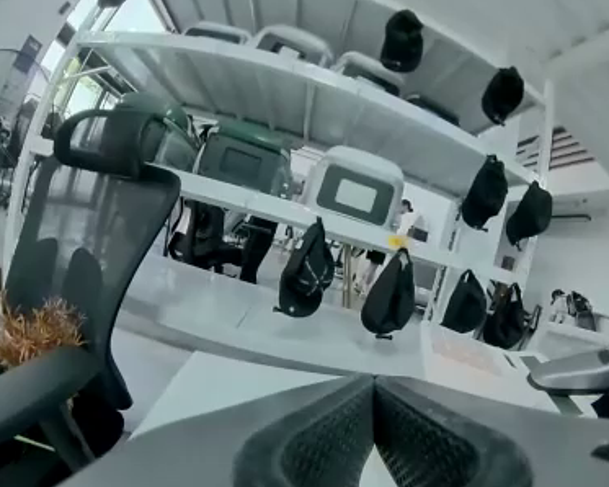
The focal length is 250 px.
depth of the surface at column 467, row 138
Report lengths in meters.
0.69 meters.
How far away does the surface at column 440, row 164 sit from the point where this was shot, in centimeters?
96 centimeters.
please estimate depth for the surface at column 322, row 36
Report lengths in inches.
38 inches.
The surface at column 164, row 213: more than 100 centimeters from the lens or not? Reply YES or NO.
NO.
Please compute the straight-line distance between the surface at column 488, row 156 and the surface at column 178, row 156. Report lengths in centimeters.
108 centimeters.
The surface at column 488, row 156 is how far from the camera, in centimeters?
68 centimeters.
